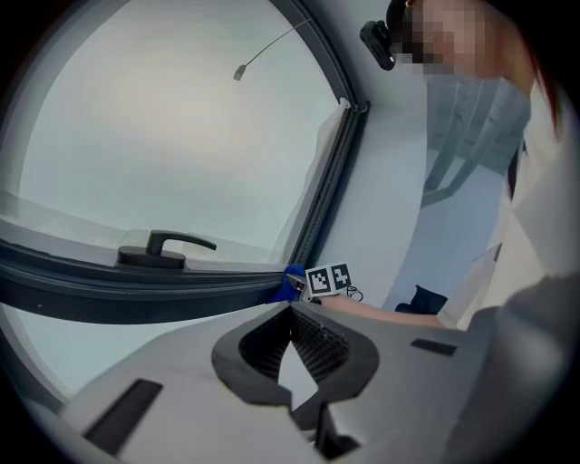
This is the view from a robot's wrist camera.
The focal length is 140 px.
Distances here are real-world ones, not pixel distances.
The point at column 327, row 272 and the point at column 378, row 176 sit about 383 millimeters from each other.
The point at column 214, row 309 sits 256 millimeters from the camera.
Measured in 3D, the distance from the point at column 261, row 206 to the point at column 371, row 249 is 349 millimeters.
